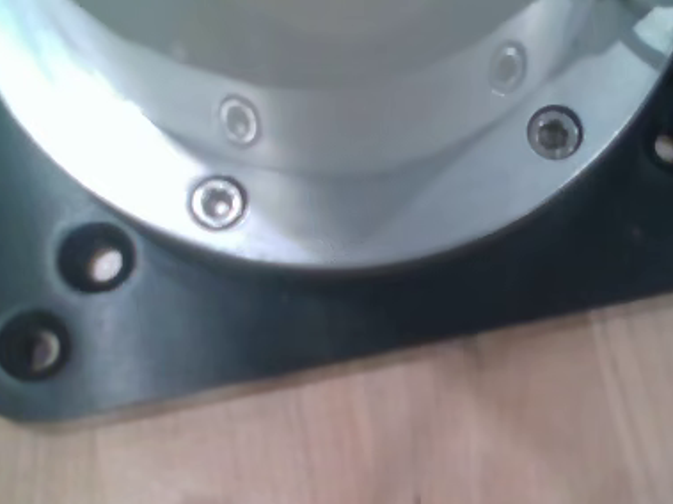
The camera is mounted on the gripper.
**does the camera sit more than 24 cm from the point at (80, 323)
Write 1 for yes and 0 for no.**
0

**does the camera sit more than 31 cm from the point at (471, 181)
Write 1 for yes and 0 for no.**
0

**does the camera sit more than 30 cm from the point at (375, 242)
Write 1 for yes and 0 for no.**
0

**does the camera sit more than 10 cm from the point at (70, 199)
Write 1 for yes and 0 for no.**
1

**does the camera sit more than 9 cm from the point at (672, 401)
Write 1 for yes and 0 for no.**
1

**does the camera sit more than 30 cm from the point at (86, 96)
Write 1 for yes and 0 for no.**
0

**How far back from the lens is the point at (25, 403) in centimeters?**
~17.6 cm

